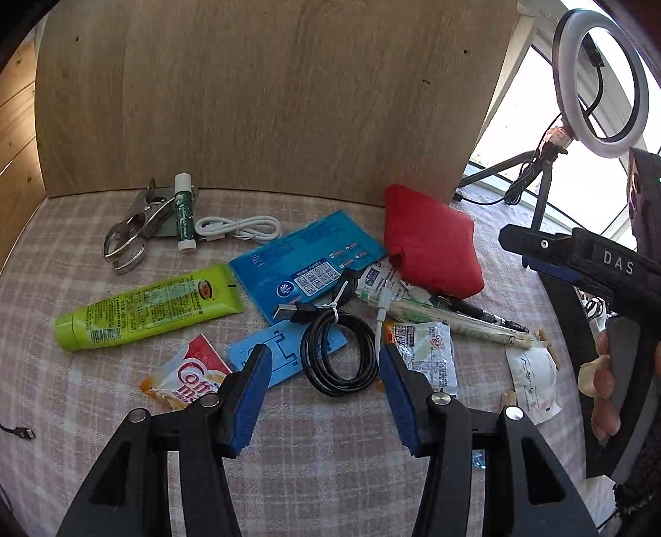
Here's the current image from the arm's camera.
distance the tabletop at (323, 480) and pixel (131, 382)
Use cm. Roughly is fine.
about 14 centimetres
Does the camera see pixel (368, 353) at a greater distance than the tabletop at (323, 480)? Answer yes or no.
yes
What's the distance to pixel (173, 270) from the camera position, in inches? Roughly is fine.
about 7 inches
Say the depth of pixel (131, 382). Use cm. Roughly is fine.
about 12 centimetres
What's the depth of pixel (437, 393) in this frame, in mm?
about 74 millimetres
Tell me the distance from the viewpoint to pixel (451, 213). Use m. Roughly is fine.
about 0.24 metres
